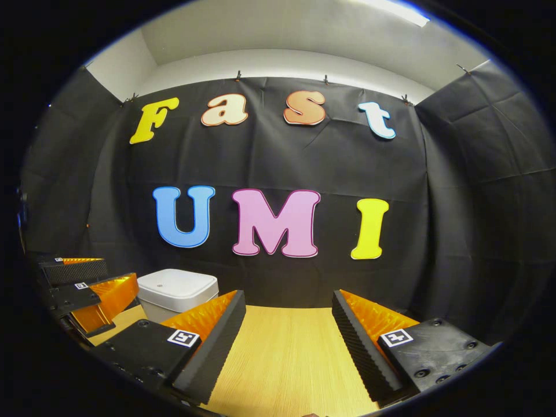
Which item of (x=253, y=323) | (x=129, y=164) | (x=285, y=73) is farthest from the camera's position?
(x=285, y=73)

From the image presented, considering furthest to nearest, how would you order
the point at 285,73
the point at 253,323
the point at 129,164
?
the point at 285,73 → the point at 129,164 → the point at 253,323

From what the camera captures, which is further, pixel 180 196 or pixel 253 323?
pixel 180 196

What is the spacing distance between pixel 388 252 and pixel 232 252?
2.321ft

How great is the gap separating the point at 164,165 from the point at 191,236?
1.337ft

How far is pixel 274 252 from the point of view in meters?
0.74

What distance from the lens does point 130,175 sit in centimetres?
72.2

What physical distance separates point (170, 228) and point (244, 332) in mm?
591

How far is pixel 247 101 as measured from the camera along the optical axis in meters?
0.76

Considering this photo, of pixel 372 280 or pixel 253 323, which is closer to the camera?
pixel 253 323

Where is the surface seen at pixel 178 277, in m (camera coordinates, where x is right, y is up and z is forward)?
(-0.284, -0.218, 0.432)

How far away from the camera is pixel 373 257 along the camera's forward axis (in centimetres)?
72.2

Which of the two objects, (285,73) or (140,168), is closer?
(140,168)

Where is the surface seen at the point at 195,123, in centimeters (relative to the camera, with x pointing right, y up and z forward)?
(-40.9, 48.0, 75.6)

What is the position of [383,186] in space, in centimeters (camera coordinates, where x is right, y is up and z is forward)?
(47.4, 11.5, 72.7)

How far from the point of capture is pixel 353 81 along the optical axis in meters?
0.79

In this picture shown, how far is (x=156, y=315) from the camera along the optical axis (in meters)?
0.32

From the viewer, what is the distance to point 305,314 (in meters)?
0.70

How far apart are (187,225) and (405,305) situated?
1.23m

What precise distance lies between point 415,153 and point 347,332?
1.02 m

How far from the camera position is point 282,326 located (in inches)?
23.35

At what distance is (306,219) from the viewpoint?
72.7cm

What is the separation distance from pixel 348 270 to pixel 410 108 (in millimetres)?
1135
